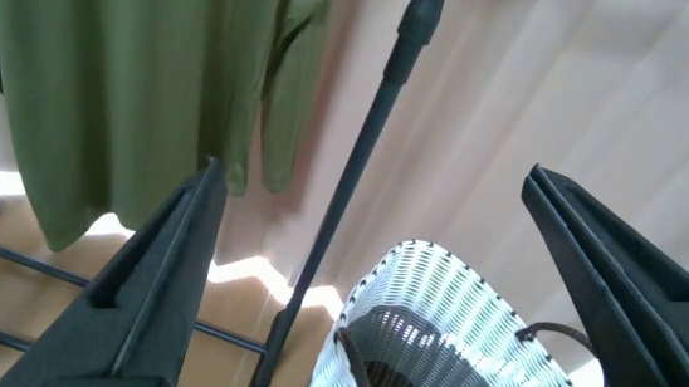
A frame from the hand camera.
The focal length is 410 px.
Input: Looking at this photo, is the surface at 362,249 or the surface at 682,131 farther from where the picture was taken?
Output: the surface at 362,249
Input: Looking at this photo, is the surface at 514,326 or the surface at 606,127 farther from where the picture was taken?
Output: the surface at 606,127
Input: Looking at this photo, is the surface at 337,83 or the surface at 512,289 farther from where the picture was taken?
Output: the surface at 512,289
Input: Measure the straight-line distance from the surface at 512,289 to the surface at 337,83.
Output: about 0.668 m
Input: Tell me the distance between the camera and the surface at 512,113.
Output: about 0.716 m
